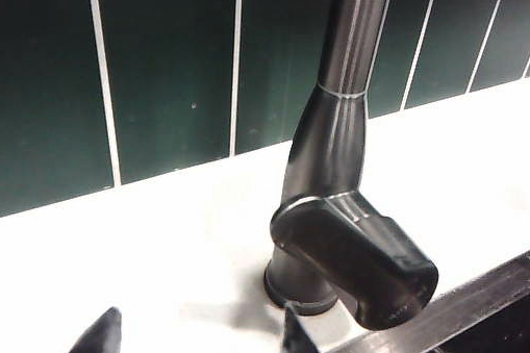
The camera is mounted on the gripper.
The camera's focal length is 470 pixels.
Input: Check the distance from my fingertips to the faucet at [336, 248].
(1) 12.5 cm
(2) 8.4 cm
(3) 27.7 cm
(4) 18.6 cm
Output: 2
